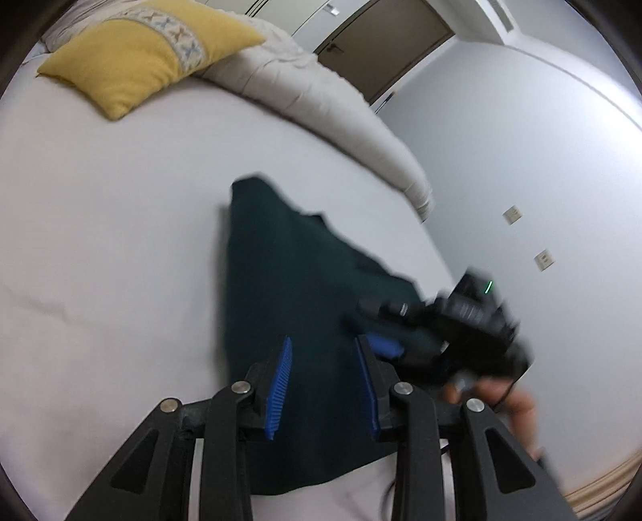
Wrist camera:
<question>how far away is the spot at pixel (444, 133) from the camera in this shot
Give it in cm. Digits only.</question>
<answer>149.2</answer>
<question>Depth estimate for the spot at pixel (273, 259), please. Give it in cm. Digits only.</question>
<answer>22.4</answer>
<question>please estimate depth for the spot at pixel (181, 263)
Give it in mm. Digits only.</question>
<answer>194</answer>
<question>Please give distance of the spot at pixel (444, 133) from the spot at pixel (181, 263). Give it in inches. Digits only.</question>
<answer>79.1</answer>
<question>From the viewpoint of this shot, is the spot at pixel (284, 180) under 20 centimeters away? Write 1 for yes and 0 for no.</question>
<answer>0</answer>
